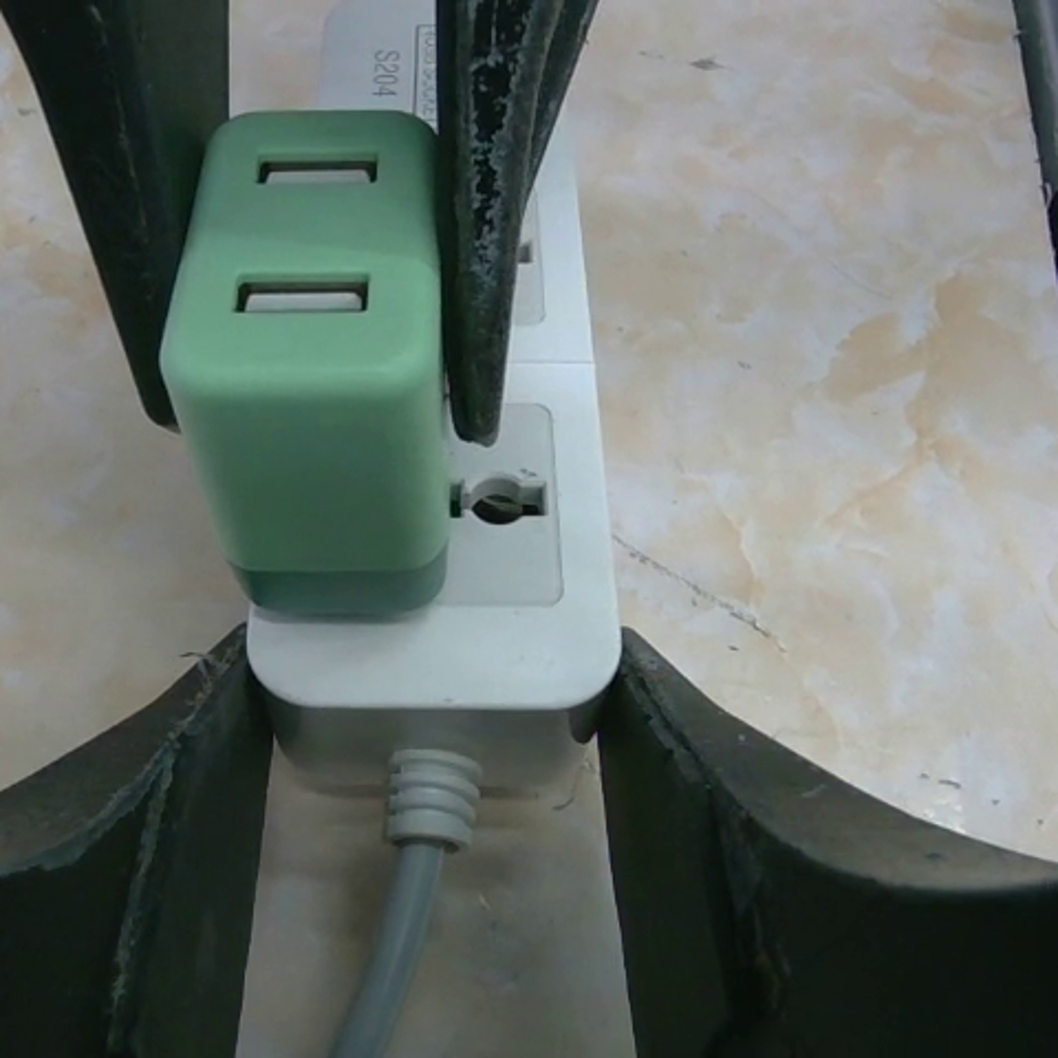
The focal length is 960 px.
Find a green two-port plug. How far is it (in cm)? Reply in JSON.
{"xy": [322, 430], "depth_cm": 8.7}
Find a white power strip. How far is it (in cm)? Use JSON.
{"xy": [435, 664], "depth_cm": 11.9}
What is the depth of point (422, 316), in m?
0.088
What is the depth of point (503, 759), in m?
0.129
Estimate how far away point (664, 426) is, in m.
0.196
